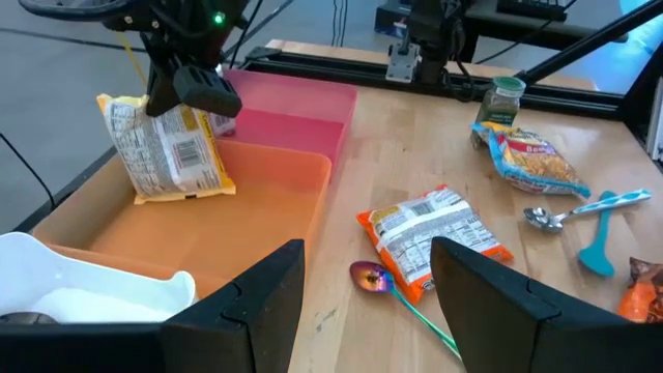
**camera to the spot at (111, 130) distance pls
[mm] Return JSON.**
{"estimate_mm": 358}

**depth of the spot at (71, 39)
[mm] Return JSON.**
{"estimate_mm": 2897}

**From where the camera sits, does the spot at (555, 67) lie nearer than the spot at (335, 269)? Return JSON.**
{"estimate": false}

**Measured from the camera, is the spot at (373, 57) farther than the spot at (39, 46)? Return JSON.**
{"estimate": false}

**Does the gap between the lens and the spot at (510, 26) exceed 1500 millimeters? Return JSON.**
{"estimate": false}

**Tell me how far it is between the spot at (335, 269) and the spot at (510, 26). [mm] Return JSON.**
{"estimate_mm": 767}

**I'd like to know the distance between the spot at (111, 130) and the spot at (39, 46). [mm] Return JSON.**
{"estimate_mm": 3478}

